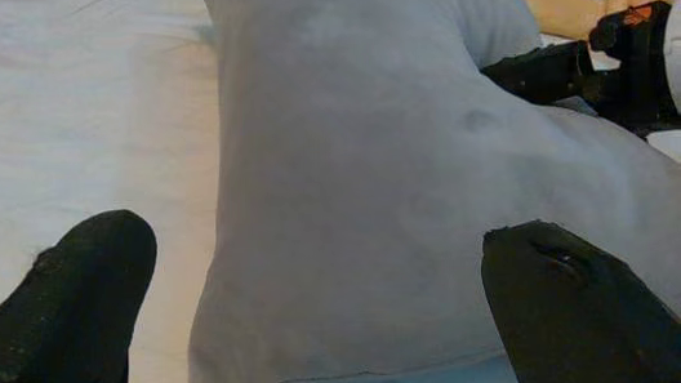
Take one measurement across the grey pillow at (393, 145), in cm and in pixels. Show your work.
Actual size ≈ 20.2 cm
Opposite edges: (220, 149), (639, 141)
Size in the image = √((639 - 220)² + (149 - 141)²) = 419 px
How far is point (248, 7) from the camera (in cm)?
32.6
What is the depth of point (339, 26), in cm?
27.4
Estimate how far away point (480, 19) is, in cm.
30.4
